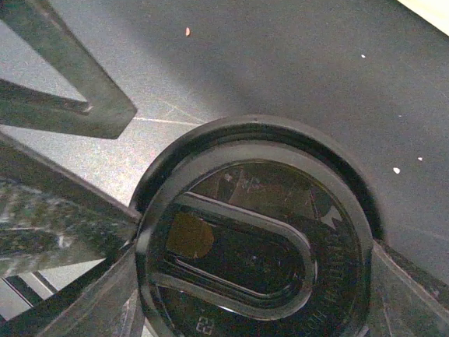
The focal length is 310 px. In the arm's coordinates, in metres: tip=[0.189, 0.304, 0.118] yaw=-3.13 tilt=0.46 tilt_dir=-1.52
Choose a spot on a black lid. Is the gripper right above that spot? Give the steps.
Black lid: pixel (257, 251)
Spot straight below the gripper: (254, 257)
Offset right in the picture ~ 0.001 m
Offset up in the picture ~ 0.004 m
Picture right, in the arm's axes = (cos(yaw), sin(yaw)) = (cos(-3.13), sin(-3.13)) = (-1.000, -0.012)
Picture up, in the arm's axes = (-sin(yaw), cos(yaw)) = (0.012, -1.000)
Move = offset right * picture right + offset up * picture up = 0.001 * (-1.000, -0.012) + 0.004 * (0.012, -1.000) = (-0.001, -0.004) m
Goal = tip + move = (0.189, 0.304) + (-0.001, -0.004) = (0.188, 0.300) m
Length of the move = sqrt((-0.001)**2 + (-0.004)**2) = 0.004 m
Lined up (within 0.02 m)? 0.004 < 0.02, so yes
